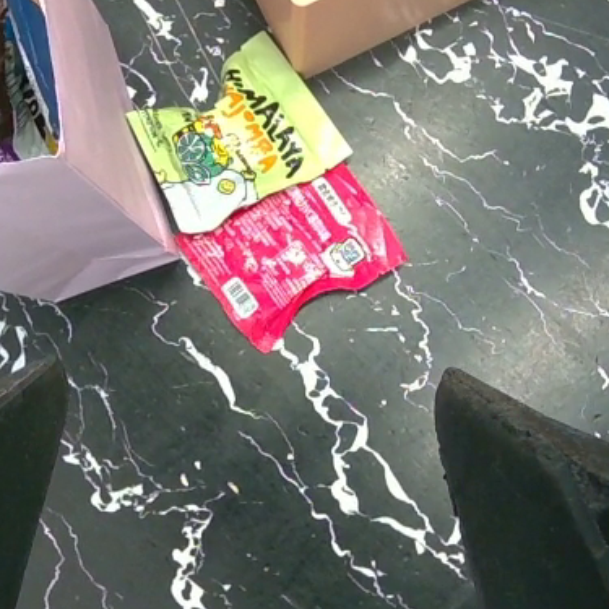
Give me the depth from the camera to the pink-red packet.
I'd estimate 36 centimeters.
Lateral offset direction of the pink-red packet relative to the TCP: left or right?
right
